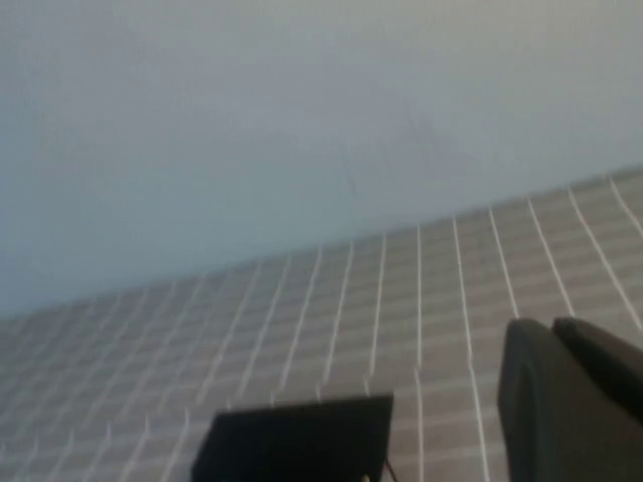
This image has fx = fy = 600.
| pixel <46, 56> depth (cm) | 78.1 |
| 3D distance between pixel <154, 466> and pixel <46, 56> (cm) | 53.3 |
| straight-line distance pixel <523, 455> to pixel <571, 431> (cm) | 3.1 |
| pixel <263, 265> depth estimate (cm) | 87.5 |
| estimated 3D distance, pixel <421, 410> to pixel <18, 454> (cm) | 44.5 |
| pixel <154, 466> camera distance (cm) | 56.9 |
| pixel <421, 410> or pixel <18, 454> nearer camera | pixel <421, 410> |
